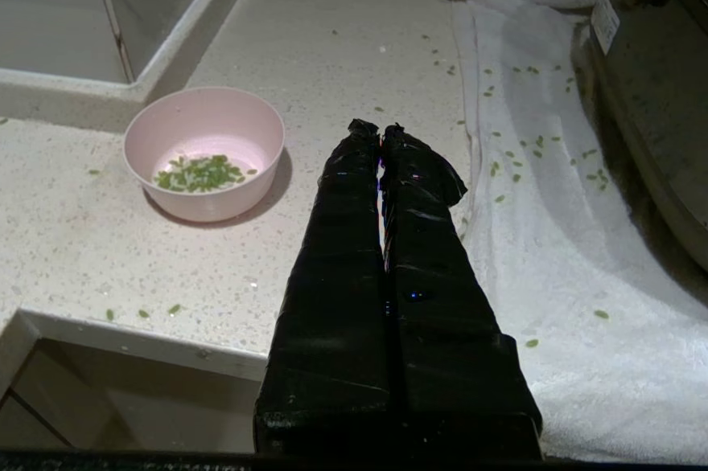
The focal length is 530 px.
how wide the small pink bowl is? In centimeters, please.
~11.8 cm.

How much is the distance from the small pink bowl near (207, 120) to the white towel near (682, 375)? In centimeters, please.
~38.3 cm.

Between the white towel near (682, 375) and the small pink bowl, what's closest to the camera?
The white towel.

